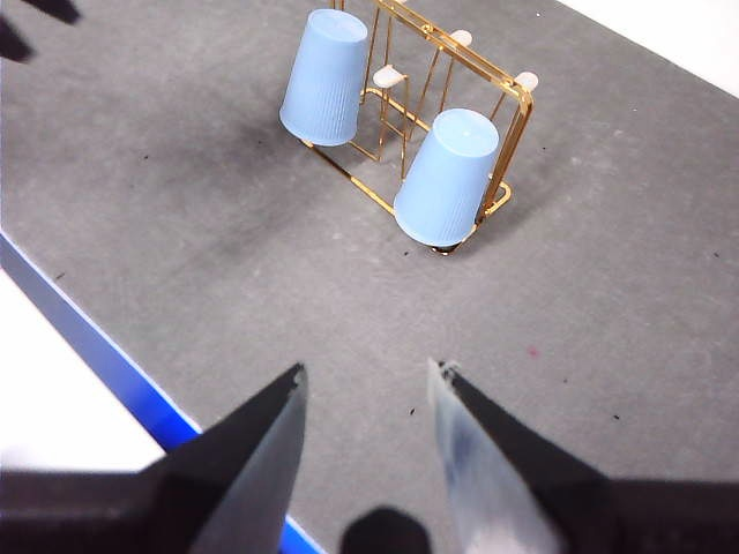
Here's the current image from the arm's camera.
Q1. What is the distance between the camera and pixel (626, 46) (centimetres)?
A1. 74 centimeters

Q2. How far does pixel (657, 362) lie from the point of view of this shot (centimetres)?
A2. 50 centimeters

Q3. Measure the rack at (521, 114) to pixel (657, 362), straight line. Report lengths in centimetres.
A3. 27 centimeters

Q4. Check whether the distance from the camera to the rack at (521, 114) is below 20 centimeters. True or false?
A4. false

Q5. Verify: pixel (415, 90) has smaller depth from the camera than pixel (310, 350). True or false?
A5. false

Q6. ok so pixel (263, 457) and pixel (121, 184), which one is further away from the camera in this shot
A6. pixel (121, 184)

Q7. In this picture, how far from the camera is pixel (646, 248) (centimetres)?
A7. 57 centimeters

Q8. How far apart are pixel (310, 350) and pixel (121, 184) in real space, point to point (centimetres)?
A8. 27 centimeters

